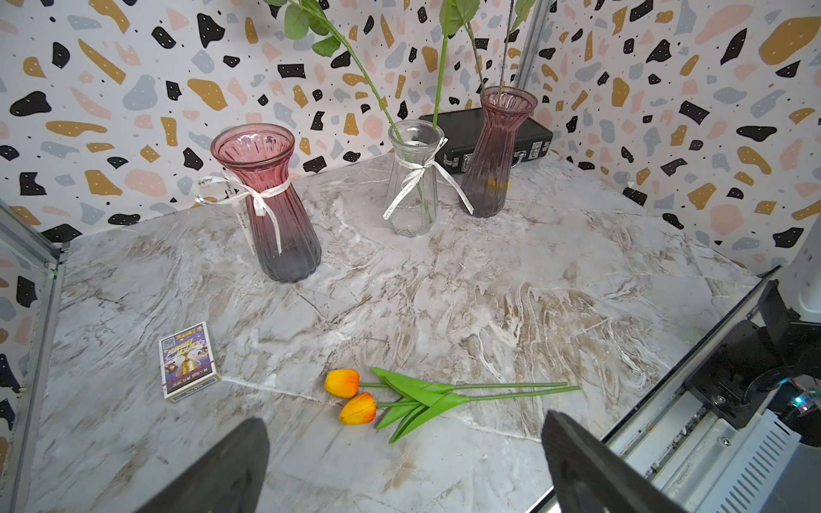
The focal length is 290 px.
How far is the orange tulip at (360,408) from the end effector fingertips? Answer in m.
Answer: 0.278 meters.
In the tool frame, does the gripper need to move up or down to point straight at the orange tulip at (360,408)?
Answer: Down.
